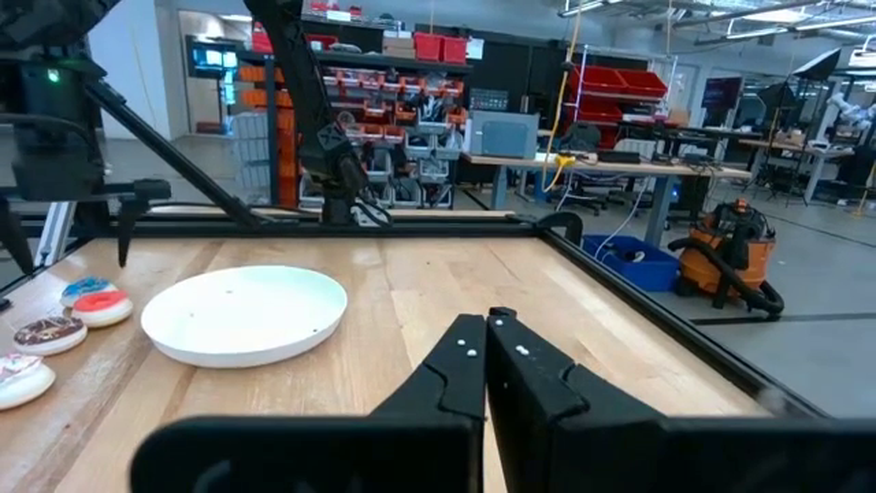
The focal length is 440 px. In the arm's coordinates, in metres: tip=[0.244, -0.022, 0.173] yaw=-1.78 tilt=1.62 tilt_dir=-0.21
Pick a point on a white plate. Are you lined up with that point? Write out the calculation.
White plate: at (241, 317)
Spot straight below the gripper: below the picture
Offset right in the picture ≈ -0.206 m
Offset up in the picture ≈ 0.317 m
Picture right, in the arm's axes = (cos(yaw), sin(yaw)) = (cos(-1.78), sin(-1.78)) = (-0.208, -0.978)
Picture up, in the arm's axes = (-sin(yaw), cos(yaw)) = (0.978, -0.208)
Move = offset right · picture right + offset up · picture up = -0.206 · (-0.208, -0.978) + 0.317 · (0.978, -0.208) = (0.353, 0.136) m
Target = tip + move = (0.244, -0.022) + (0.353, 0.136) = (0.597, 0.114) m
Distance to move = √(0.353² + 0.136²) = 0.378 m
Lined up (within 0.02 m)? 0.378 ≥ 0.02, so no
